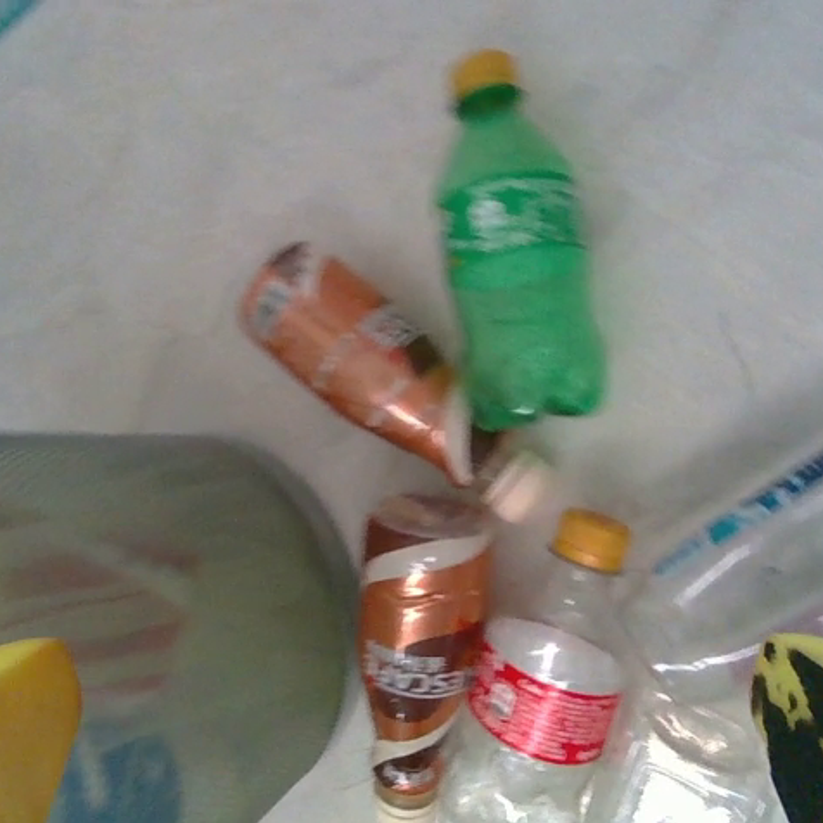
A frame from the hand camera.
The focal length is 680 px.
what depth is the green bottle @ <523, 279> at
267 mm.
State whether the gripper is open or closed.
The gripper is open, with its two fingers far apart.
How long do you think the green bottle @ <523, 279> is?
160 mm.
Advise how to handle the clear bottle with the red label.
Grip it gently around the body, since thin plastic can crumple if squeezed hard.
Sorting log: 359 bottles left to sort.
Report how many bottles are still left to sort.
359 bottles
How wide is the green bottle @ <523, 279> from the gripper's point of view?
57 mm.
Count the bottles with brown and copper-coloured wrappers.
There are two bottles with brown and copper-coloured wrappers.
